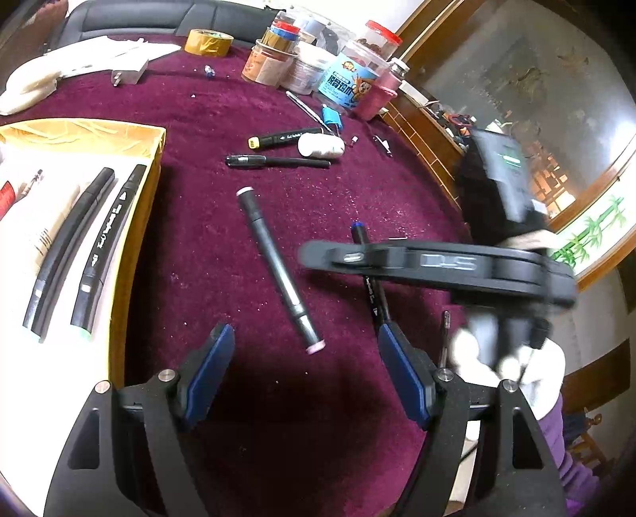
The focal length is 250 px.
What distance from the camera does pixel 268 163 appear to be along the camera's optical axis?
25.3 centimetres

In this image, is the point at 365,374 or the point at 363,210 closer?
the point at 365,374

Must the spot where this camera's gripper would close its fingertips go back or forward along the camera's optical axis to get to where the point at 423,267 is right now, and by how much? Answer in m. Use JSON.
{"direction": "back", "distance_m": 0.033}

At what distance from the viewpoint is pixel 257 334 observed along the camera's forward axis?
16.2 centimetres

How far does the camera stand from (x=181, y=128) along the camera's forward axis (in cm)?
22.1

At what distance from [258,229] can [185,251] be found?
0.210 ft

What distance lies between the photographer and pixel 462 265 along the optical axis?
91 mm

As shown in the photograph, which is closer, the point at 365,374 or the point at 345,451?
the point at 345,451

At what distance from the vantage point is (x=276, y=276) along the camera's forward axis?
188 millimetres

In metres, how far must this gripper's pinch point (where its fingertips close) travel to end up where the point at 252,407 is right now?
0.067

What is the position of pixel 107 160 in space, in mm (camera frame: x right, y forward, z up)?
(-173, 147, 88)

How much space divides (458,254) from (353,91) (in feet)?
1.512

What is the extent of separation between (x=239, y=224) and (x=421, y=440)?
27.0cm

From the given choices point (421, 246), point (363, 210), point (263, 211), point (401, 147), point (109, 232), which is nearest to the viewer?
point (421, 246)

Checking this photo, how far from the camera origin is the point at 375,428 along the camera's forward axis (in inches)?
6.44

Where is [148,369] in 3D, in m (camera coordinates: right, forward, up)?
(-0.093, 0.113, -0.063)

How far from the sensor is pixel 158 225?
0.528 feet

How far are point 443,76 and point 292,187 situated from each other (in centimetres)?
155.0

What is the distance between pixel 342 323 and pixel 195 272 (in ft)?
0.408

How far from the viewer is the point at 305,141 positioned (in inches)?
11.18

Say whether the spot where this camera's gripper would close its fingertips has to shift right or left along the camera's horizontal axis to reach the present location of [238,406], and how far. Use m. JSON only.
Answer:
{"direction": "left", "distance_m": 0.042}

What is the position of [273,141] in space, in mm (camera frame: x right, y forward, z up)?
(-40, 271, 146)

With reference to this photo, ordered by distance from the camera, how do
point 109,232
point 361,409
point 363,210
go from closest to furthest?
point 109,232 → point 361,409 → point 363,210

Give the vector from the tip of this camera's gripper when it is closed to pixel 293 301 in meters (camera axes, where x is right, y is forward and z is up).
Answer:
(-0.009, 0.052, 0.006)

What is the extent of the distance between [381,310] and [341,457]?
0.138 metres

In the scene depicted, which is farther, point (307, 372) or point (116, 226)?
point (307, 372)

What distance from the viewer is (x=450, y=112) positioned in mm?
1008
